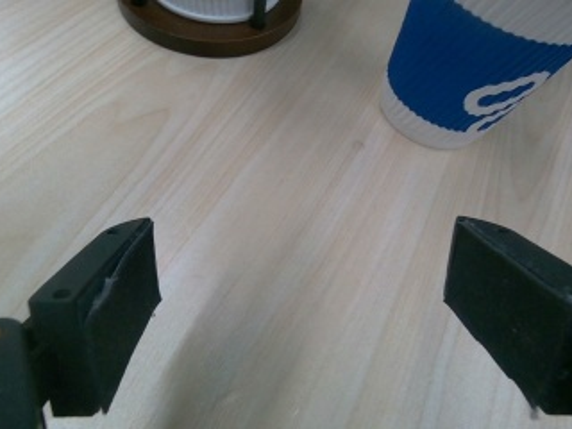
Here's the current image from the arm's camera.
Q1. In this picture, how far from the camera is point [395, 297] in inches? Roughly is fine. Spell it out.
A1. Six inches

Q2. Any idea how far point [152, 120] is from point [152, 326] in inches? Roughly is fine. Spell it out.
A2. Four inches

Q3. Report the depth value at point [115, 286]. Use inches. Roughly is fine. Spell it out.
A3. Three inches

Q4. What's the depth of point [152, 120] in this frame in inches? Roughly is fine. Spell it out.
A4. Seven inches

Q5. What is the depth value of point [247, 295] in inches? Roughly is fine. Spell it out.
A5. Six inches

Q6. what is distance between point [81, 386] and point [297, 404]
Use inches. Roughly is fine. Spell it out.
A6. Three inches

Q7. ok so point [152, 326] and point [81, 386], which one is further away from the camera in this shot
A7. Point [152, 326]

